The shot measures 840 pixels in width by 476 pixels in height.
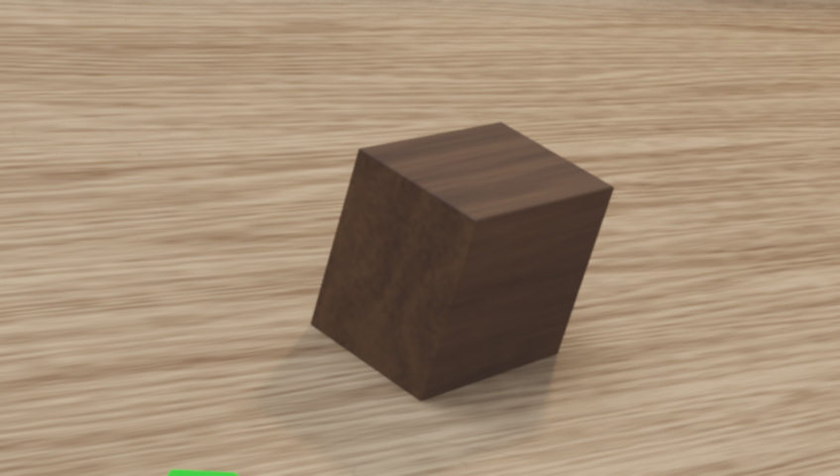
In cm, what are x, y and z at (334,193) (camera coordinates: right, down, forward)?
(-3.5, -1.8, 77.6)

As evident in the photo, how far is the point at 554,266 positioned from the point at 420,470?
0.329ft

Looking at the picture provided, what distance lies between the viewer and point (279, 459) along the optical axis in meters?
0.59

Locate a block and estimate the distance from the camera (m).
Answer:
(459,256), 0.622 m

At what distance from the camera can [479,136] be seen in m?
0.68

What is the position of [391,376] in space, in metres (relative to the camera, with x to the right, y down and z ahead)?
(-0.010, 0.047, 0.650)

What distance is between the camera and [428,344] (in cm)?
63.7

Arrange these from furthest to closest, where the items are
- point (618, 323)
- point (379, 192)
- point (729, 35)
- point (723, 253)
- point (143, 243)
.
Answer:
point (729, 35)
point (723, 253)
point (618, 323)
point (143, 243)
point (379, 192)

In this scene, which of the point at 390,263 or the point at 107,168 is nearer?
the point at 390,263

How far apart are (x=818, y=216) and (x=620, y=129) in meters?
0.10

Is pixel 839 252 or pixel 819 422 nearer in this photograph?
pixel 819 422

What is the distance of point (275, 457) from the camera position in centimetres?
58.9

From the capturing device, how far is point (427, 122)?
874mm

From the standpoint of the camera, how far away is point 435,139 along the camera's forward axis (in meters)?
0.67

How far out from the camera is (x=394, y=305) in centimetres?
64.3

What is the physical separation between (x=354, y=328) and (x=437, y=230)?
2.11 inches

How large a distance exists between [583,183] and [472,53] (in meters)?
0.32

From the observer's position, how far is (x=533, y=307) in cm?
67.0
